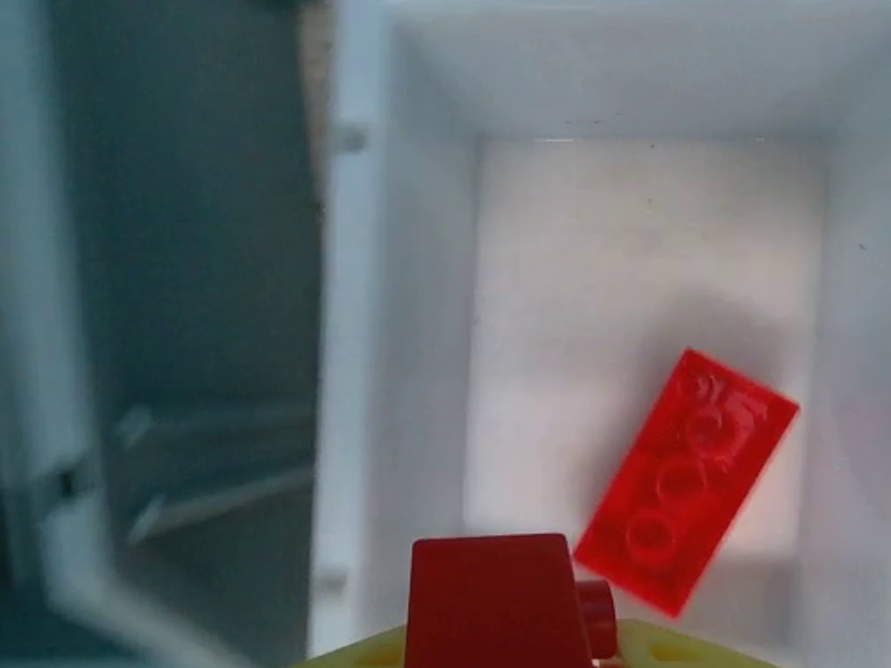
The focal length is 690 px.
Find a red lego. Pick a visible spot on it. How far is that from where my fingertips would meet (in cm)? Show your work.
Where the fingertips would meet: at (522, 656), depth: about 9.3 cm
Red lego: at (715, 426), depth: about 17.4 cm
Forward = object depth - fingertip depth = 17.4 - 9.3 = 8.1 cm
Right of the fingertips: about 5.0 cm
Down from the fingertips: about -2.8 cm
Straight-line distance = sqrt(forward^2 + right^2 + down^2) = sqrt(8.1^2 + 5.0^2 + (-2.8)^2) = 9.9 cm
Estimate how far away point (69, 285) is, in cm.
10.4
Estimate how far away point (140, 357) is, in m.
0.117
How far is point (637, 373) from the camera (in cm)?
20.2
